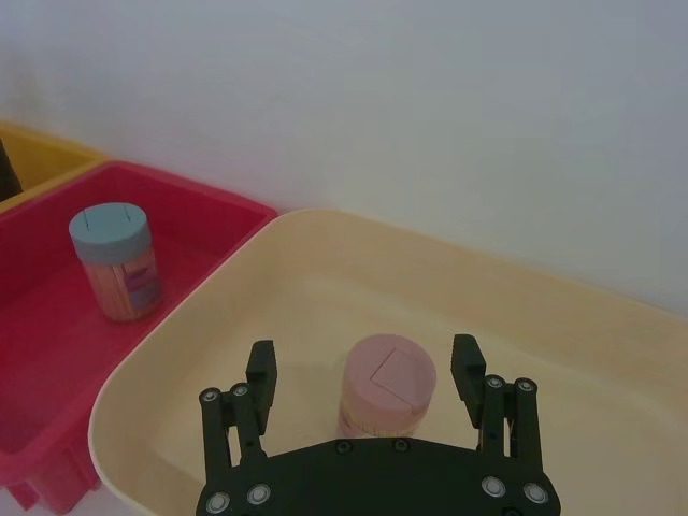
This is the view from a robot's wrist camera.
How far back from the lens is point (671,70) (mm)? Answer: ~220 mm.
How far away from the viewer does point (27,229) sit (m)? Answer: ~0.319 m.
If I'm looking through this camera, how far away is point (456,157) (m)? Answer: ~0.292 m.
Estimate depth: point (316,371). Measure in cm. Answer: ~31.2 cm.
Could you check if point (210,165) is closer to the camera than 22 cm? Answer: No.
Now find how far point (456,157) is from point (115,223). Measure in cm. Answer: ~24.0 cm.
